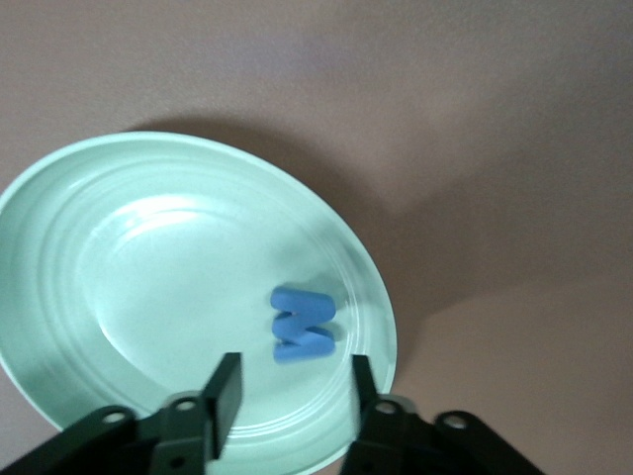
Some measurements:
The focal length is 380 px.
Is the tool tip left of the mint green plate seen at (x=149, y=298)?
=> Nope
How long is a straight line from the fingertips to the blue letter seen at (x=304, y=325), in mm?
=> 32 millimeters
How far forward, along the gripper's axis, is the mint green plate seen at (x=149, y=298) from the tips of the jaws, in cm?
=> 3.7 centimeters
